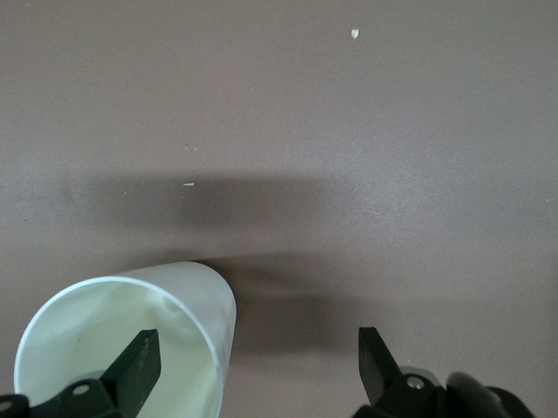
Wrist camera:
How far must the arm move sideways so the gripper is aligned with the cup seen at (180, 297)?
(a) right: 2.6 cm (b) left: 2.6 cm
b
